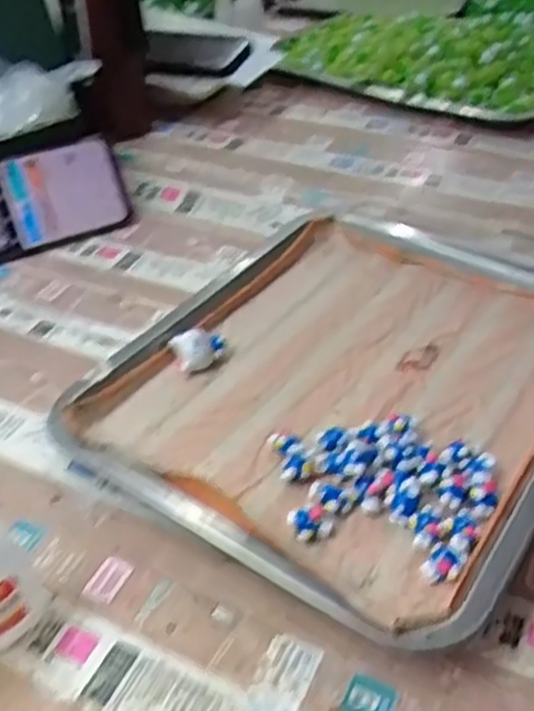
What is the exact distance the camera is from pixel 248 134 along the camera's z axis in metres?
0.704

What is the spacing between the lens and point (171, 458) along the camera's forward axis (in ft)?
1.479

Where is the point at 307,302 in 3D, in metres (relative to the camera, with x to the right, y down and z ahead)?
(0.029, -0.039, 0.560)

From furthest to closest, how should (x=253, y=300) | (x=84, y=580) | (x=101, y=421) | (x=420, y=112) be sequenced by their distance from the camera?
(x=420, y=112)
(x=253, y=300)
(x=101, y=421)
(x=84, y=580)

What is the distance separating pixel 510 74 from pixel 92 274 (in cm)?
41.0

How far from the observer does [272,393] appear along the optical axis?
19.45 inches

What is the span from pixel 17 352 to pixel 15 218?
13.1 cm

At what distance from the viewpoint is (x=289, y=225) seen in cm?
59.1

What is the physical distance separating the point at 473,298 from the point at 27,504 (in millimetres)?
314

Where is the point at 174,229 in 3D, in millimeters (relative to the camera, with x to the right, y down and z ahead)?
(-74, -102, 627)

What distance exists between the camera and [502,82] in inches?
26.95

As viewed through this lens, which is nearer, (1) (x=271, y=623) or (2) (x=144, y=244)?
(1) (x=271, y=623)

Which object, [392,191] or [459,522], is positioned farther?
[392,191]

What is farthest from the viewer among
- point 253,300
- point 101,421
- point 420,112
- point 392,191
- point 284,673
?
point 420,112

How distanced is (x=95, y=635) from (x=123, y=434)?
0.123 meters

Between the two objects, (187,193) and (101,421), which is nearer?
(101,421)

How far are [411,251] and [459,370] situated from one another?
115 millimetres

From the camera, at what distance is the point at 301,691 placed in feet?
1.151

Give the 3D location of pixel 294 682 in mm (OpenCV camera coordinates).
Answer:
(12, 142, 354)

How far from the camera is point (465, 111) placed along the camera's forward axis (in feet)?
2.196

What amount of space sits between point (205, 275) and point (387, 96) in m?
0.265

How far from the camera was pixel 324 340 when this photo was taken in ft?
1.757

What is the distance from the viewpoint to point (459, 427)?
0.461m
